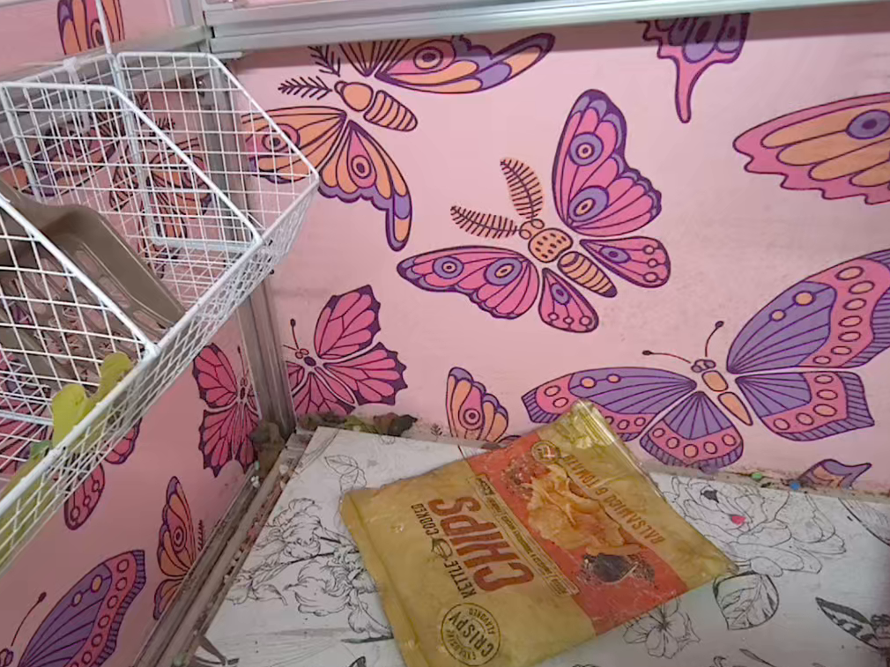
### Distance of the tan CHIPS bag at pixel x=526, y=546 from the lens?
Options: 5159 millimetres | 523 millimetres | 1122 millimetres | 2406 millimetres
523 millimetres

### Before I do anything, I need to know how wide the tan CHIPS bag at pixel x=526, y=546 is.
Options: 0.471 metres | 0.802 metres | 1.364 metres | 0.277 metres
0.277 metres

